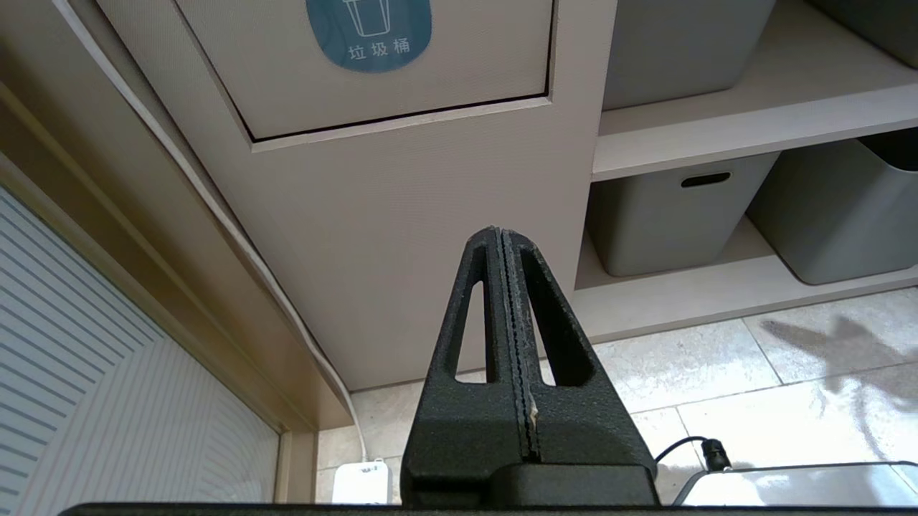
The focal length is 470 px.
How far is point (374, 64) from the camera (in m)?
0.434
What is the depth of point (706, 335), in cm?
89.3
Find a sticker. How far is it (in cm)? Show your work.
Pixel: (371, 33)
Edge pixels: (315, 36), (430, 36)
Span in the image = 430 - 315 = 115 px
Actual span: about 10.1 cm
Distance = focal length * actual span / span in the image = 470 * 10.1 / 115 = 41.3 cm
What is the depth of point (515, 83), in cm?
47.0
